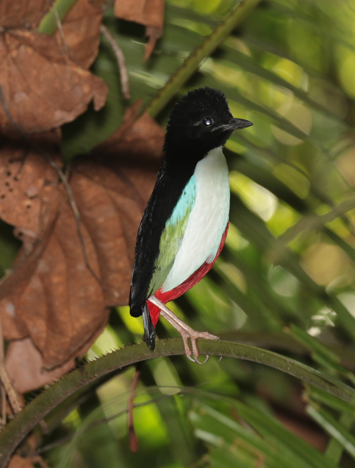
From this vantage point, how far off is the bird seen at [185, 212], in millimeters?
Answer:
about 405 mm
